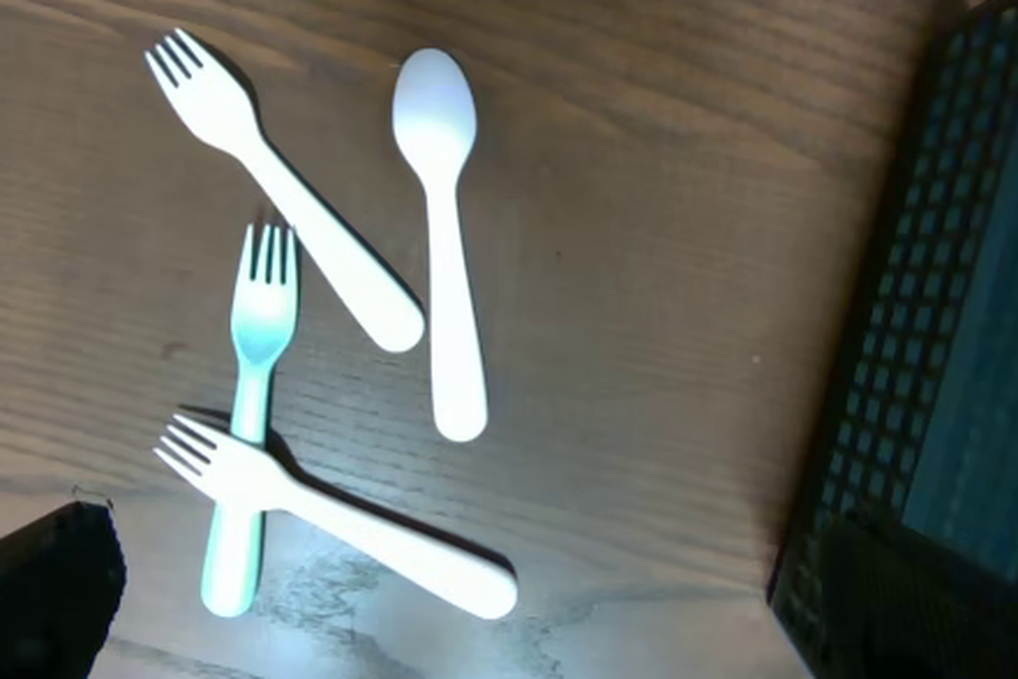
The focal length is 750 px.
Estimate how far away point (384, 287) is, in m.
0.307
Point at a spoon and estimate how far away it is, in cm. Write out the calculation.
Position in the image: (435, 118)
Edges: (431, 49), (447, 436)
Apparent size = √((447 - 431)² + (436 - 49)²) = 387 px
Physical size ≈ 16.0 cm
Distance from the camera = focal length · physical size / apparent size = 750 · 16.0 / 387 = 31.0 cm
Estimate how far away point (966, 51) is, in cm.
28.4
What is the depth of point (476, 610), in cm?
31.2
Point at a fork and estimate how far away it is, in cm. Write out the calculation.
Position in the image: (213, 460)
Edges: (162, 440), (509, 608)
Apparent size = √((509 - 162)² + (608 - 440)²) = 386 px
Physical size ≈ 16.0 cm
Distance from the camera = focal length · physical size / apparent size = 750 · 16.0 / 386 = 31.1 cm
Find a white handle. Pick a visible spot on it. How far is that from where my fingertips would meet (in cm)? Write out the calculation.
Where the fingertips would meet: pixel (451, 546), depth ≈ 9.5 cm
White handle: pixel (377, 301), depth ≈ 30.7 cm
Forward = object depth - fingertip depth = 30.7 - 9.5 = 21.2 cm
Right of the fingertips ≈ -3.2 cm
Down from the fingertips ≈ -2.5 cm
Total distance = √(forward² + right² + down²) = √(21.2² + (-3.2)² + (-2.5)²) = 21.6 cm
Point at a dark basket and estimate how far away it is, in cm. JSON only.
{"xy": [1002, 430], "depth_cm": 31.8}
